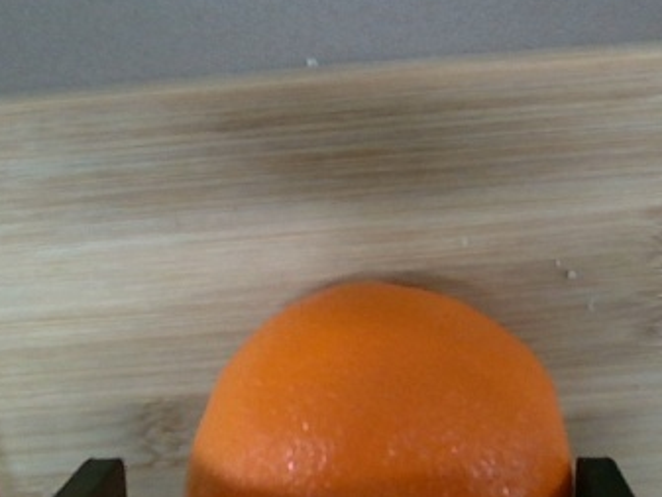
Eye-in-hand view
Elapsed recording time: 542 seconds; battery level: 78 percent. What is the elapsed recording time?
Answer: The elapsed recording time is 542 seconds.
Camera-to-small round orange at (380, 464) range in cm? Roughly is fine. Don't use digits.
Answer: Thirteen centimetres
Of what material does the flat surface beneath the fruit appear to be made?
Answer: Wood or bamboo
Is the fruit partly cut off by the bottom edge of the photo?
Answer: Yes, it is.
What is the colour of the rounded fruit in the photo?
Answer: The fruit is orange.
